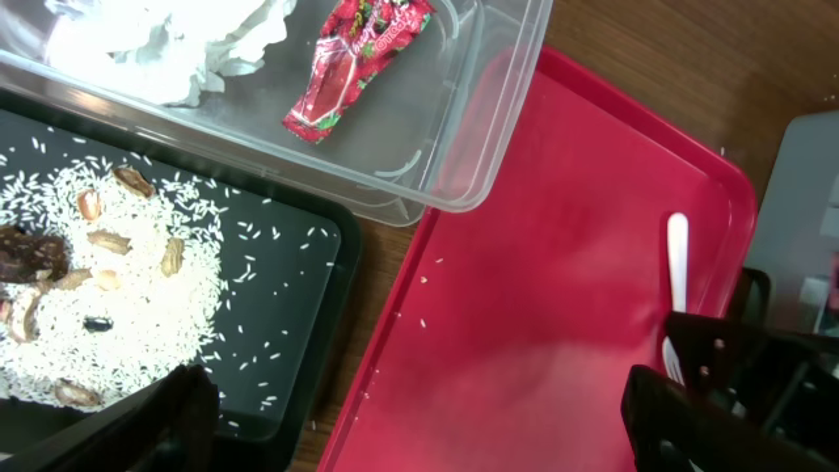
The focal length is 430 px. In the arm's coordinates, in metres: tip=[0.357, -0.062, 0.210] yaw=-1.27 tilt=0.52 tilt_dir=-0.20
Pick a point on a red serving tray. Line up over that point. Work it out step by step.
Red serving tray: at (528, 303)
Spot straight below the gripper: (339, 282)
Offset right in the picture ≈ 0.153 m
Offset up in the picture ≈ -0.021 m
Picture right, in the arm's axes = (cos(yaw), sin(yaw)) = (cos(-1.27), sin(-1.27)) = (0.296, -0.955)
Picture up, in the arm's axes = (-sin(yaw), cos(yaw)) = (0.955, 0.296)
Move = offset right × picture right + offset up × picture up = 0.153 × (0.296, -0.955) + (-0.021) × (0.955, 0.296) = (0.025, -0.152) m
New position = tip + move = (0.357, -0.062) + (0.025, -0.152) = (0.382, -0.214) m
Distance to move = √(0.025² + (-0.152)²) = 0.154 m
Lined up already (within 0.02 m)? 0.154 ≥ 0.02, so no
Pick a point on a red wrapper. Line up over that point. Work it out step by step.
Red wrapper: at (371, 28)
Spot straight below the gripper: (339, 282)
Offset right in the picture ≈ 0.018 m
Offset up in the picture ≈ 0.176 m
Picture right, in the arm's axes = (cos(yaw), sin(yaw)) = (cos(-1.27), sin(-1.27)) = (0.296, -0.955)
Picture up, in the arm's axes = (-sin(yaw), cos(yaw)) = (0.955, 0.296)
Move = offset right × picture right + offset up × picture up = 0.018 × (0.296, -0.955) + 0.176 × (0.955, 0.296) = (0.173, 0.035) m
New position = tip + move = (0.357, -0.062) + (0.173, 0.035) = (0.530, -0.027) m
Distance to move = √(0.173² + 0.035²) = 0.177 m
Lined up already (within 0.02 m)? 0.177 ≥ 0.02, so no
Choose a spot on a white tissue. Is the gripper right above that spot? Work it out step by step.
White tissue: at (150, 47)
Spot straight below the gripper: (339, 282)
Offset right in the picture ≈ -0.116 m
Offset up in the picture ≈ 0.144 m
Picture right, in the arm's axes = (cos(yaw), sin(yaw)) = (cos(-1.27), sin(-1.27)) = (0.296, -0.955)
Picture up, in the arm's axes = (-sin(yaw), cos(yaw)) = (0.955, 0.296)
Move = offset right × picture right + offset up × picture up = -0.116 × (0.296, -0.955) + 0.144 × (0.955, 0.296) = (0.103, 0.153) m
New position = tip + move = (0.357, -0.062) + (0.103, 0.153) = (0.460, 0.091) m
Distance to move = √(0.103² + 0.153²) = 0.184 m
Lined up (within 0.02 m)? 0.184 ≥ 0.02, so no
